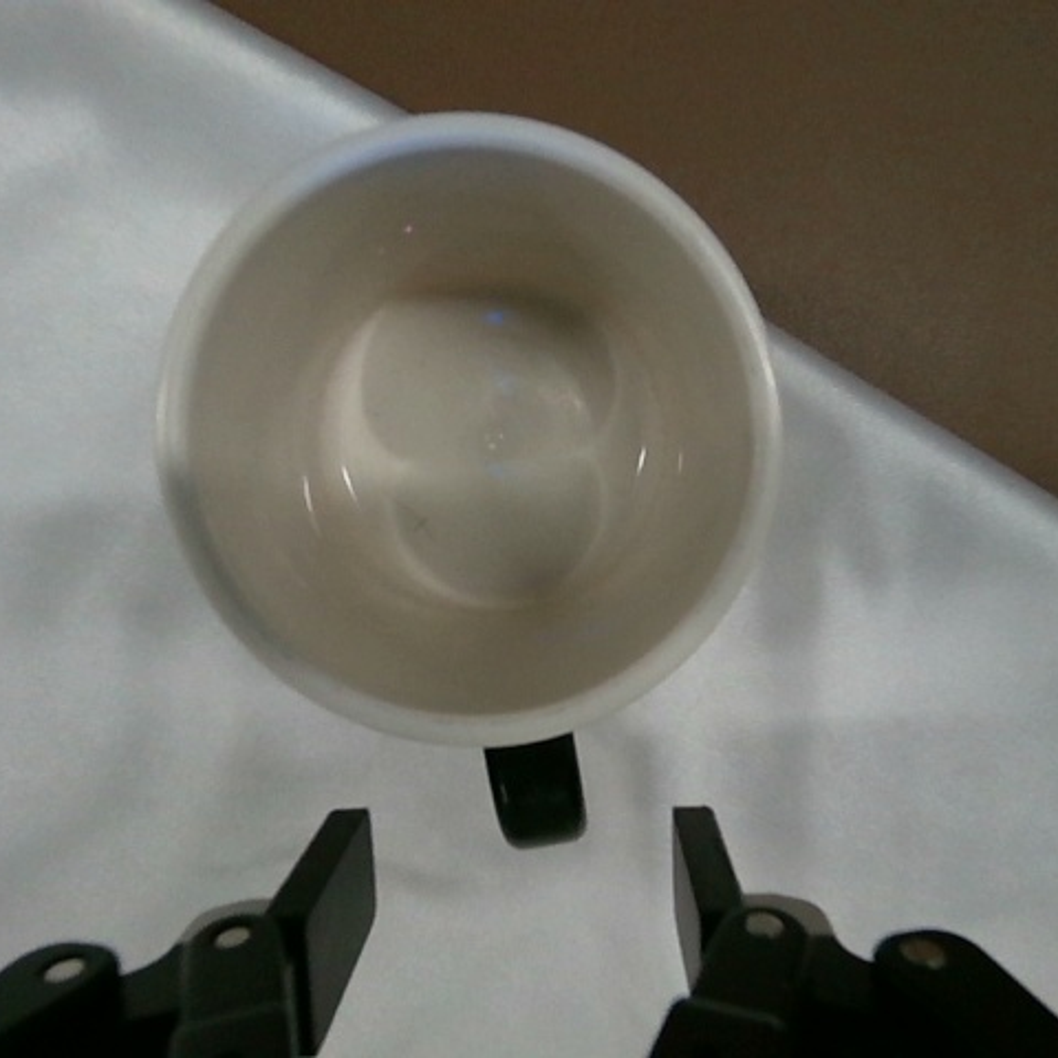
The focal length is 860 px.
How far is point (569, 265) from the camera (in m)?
0.18
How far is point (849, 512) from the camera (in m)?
0.21
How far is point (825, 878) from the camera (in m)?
0.22
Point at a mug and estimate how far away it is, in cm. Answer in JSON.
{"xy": [468, 406], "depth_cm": 20.1}
